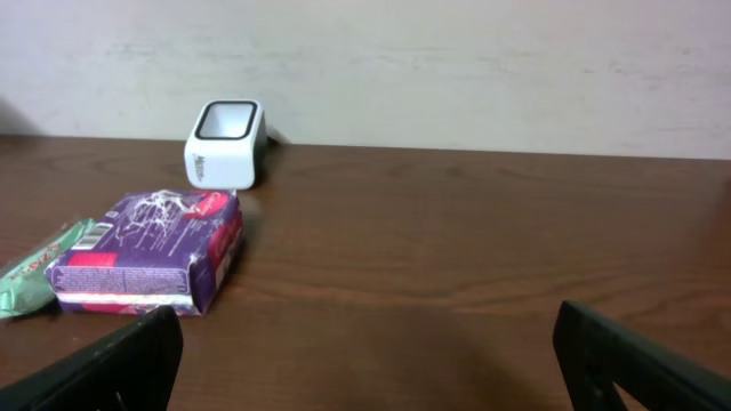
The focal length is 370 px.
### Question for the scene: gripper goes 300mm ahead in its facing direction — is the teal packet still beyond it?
No.

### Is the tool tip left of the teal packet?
No.

